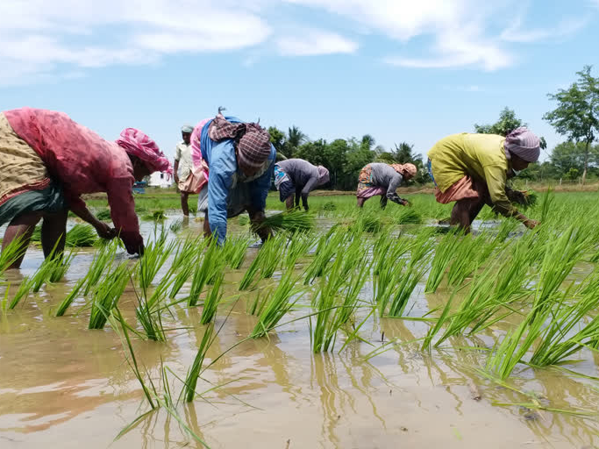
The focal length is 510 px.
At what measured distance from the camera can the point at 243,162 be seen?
3.28 meters

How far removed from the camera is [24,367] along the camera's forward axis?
130 cm

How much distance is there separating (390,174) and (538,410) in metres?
7.19

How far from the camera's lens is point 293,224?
3959 millimetres

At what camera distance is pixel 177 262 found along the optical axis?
2357 mm

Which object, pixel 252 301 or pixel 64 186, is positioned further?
pixel 64 186

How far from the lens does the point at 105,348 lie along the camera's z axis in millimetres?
1475

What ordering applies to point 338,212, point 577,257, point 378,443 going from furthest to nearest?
point 338,212 > point 577,257 > point 378,443

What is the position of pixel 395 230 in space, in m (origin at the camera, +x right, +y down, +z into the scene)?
(1.07, 0.06, 5.72)

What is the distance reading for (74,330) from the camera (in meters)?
1.67

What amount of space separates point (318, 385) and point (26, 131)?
2.46m

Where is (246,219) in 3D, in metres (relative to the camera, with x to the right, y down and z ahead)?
(-0.74, -0.07, 7.06)

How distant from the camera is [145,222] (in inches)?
316

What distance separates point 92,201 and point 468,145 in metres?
12.4

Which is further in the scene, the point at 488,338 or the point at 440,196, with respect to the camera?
the point at 440,196

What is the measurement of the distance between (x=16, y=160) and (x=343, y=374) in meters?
2.38

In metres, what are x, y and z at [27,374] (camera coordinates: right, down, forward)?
(-0.68, 0.37, 1.25)

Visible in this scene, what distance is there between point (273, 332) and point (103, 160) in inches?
71.4

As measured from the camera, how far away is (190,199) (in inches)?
717

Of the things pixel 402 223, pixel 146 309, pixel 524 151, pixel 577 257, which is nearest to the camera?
pixel 146 309

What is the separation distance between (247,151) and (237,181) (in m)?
0.42

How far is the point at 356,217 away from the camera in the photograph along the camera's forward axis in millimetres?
5334

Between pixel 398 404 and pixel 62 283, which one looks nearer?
pixel 398 404
